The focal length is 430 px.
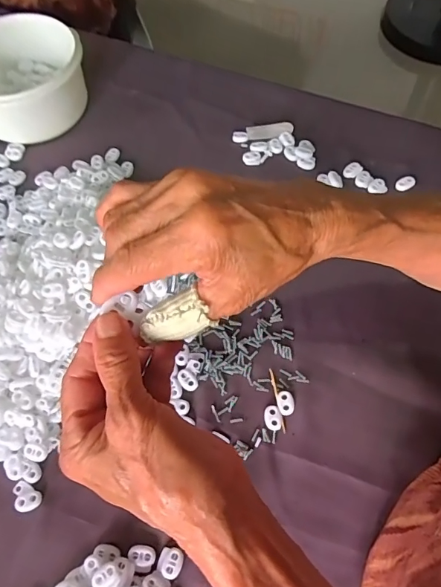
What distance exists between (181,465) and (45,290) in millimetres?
269

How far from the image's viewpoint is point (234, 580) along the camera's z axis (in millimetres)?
181

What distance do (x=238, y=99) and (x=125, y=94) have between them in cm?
15.5

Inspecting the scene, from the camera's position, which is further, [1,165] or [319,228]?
[1,165]

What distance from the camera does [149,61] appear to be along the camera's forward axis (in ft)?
2.129

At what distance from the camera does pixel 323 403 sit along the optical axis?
400 millimetres

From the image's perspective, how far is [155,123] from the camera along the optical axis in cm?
58.2

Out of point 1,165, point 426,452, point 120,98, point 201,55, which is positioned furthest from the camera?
point 201,55

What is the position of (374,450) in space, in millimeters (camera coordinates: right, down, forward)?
(139, 142, 382)

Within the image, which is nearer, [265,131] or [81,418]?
[81,418]

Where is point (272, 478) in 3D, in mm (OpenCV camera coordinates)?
(45, 162, 367)

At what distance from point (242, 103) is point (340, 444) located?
450 millimetres

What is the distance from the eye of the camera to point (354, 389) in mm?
407

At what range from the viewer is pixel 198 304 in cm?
20.6

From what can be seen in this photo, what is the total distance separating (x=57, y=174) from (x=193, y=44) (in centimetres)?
192.8

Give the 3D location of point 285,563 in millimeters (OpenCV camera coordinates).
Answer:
(31, 131, 199)

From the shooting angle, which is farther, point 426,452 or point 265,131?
point 265,131

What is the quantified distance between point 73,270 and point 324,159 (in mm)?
331

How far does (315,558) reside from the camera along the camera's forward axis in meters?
0.337

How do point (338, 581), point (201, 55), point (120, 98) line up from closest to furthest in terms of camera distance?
point (338, 581)
point (120, 98)
point (201, 55)

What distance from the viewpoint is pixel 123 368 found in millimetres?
198

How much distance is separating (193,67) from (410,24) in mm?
1227

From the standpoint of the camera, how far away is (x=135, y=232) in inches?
7.99
